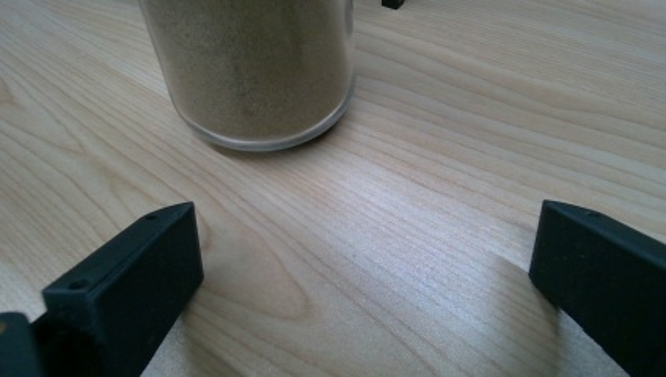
When pixel (314, 150) and pixel (570, 360) are compared by distance to the camera, the closer is pixel (570, 360).
Relative to the camera, pixel (489, 98) sits at a depth of 166 mm.
The camera depth at pixel (625, 173) is 139 mm.
Pixel (368, 128) is at a depth of 152 mm.
Comparing how far pixel (423, 325) and pixel (517, 96) are from the camera, the farther is pixel (517, 96).
The estimated distance from pixel (368, 128) to pixel (517, 96) is 79 mm.
The distance of pixel (314, 150) from pixel (625, 173) is about 128 mm.
